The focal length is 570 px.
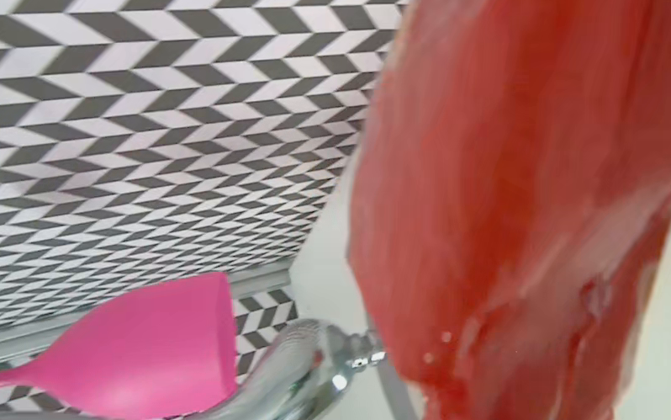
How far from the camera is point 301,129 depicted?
1.358ft

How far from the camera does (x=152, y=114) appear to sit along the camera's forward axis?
0.354 meters

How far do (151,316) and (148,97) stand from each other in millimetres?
141

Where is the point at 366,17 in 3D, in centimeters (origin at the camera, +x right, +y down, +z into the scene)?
(1.8, -9.5, 29.1)

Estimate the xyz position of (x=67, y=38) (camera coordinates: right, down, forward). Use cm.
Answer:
(-11.3, -7.1, 26.9)

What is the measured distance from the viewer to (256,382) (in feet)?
1.087

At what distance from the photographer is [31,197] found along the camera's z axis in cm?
42.5

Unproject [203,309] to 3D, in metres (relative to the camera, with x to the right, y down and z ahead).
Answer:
(-0.080, 0.059, 0.405)

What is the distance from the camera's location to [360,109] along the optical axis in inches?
15.79

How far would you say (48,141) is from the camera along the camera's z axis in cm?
36.0

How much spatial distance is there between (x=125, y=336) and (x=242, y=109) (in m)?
0.152

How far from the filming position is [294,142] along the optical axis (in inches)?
17.00

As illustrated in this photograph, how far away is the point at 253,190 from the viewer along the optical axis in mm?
514

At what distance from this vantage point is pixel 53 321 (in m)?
0.742
